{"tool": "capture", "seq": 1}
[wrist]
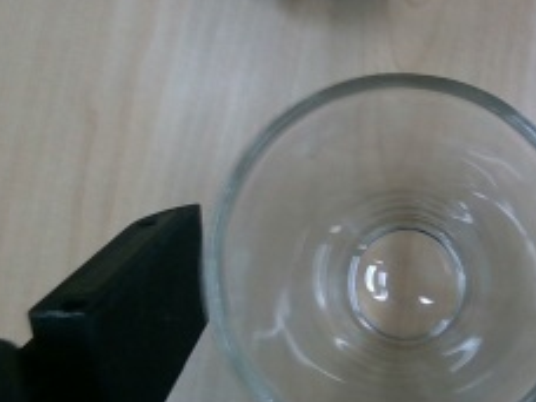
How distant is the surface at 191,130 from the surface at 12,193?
approx. 8.1 cm

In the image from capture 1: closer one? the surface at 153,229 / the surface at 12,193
the surface at 153,229

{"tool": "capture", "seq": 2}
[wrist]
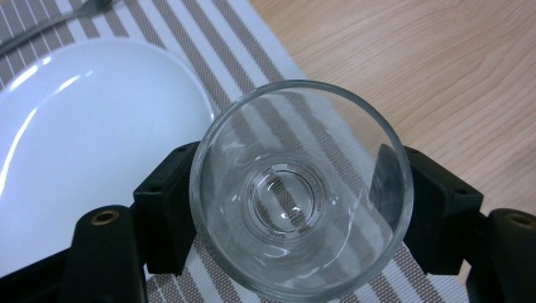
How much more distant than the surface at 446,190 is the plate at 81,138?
approx. 15.3 cm

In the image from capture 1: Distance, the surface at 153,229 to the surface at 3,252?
approx. 16.4 cm

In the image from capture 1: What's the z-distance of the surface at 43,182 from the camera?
approx. 23.1 cm

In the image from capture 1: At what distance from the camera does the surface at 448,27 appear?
approx. 19.4 cm

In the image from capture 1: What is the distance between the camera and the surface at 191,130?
approx. 21.7 cm

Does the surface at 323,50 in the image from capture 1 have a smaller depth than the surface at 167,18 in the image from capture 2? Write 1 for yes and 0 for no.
1

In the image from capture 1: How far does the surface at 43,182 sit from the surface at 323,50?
approx. 12.8 cm

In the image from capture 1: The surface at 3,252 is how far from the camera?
approx. 23.1 cm

